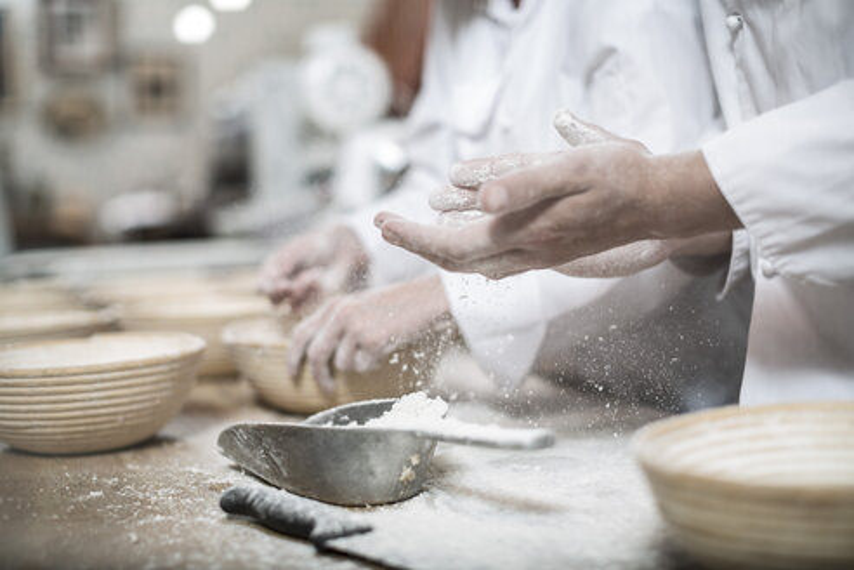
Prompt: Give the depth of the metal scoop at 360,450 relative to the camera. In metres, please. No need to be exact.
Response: The depth is 0.88 m.

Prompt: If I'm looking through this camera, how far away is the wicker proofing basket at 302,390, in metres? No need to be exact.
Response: 1.12 m, roughly.

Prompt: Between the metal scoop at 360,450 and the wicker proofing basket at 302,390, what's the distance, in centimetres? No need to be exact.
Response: roughly 25 cm

